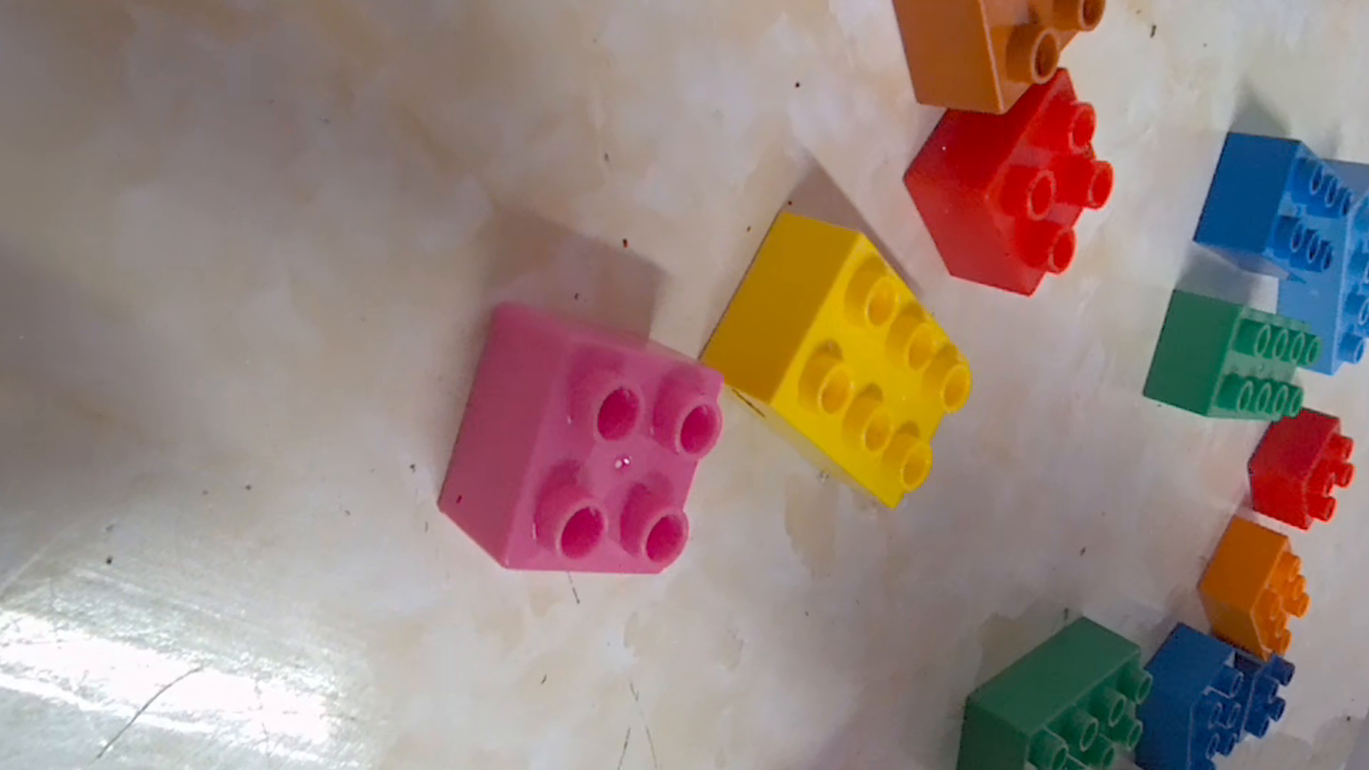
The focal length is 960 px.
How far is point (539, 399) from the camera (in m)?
0.126
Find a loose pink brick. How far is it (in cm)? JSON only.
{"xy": [581, 441], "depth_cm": 12.8}
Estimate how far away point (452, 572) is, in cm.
14.5
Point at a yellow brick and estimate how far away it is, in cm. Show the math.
Position in the image: (842, 352)
Endpoints: (785, 429), (905, 283)
Size in pixels = √((905 − 785)² + (429 − 283)²) = 189 px
Real size ≈ 3.0 cm
Distance from the camera = focal length × real size ÷ size in pixels = 960 × 3.0 ÷ 189 = 15.2 cm
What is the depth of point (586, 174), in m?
0.142
